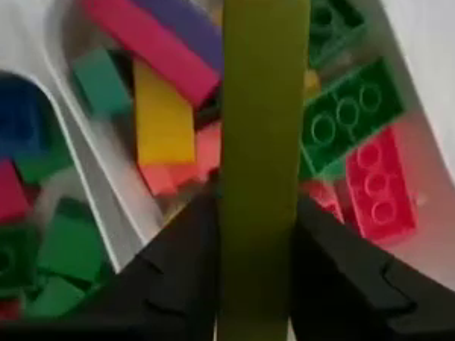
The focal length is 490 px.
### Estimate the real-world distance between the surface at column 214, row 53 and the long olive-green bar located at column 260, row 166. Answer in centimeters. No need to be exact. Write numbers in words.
Eleven centimetres

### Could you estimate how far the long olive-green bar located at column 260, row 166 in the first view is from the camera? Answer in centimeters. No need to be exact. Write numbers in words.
Nine centimetres

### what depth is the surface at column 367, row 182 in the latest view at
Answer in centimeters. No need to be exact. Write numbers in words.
Twenty-six centimetres

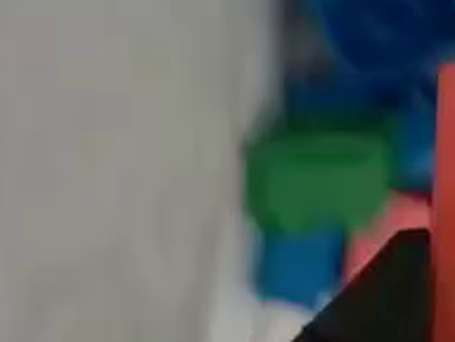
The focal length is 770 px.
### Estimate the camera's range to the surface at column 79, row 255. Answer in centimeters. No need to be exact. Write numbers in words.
Twenty-seven centimetres

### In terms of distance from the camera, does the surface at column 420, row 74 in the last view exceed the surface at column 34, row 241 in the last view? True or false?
False

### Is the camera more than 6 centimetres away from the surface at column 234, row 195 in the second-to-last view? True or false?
True

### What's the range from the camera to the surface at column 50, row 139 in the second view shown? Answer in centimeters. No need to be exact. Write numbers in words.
Twenty-seven centimetres

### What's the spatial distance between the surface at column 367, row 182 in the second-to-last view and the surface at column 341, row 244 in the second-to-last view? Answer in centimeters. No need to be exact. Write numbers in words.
Nineteen centimetres

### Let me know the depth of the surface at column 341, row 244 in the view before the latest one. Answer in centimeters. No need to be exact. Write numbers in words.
Eight centimetres

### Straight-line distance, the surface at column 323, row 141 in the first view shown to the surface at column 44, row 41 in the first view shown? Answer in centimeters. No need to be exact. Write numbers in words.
Twelve centimetres

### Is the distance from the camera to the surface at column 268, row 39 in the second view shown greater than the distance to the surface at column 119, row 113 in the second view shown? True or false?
False

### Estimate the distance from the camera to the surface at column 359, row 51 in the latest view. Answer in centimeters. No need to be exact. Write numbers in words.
Eighteen centimetres

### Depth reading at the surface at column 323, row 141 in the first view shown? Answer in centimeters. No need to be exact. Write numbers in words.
Twenty-two centimetres

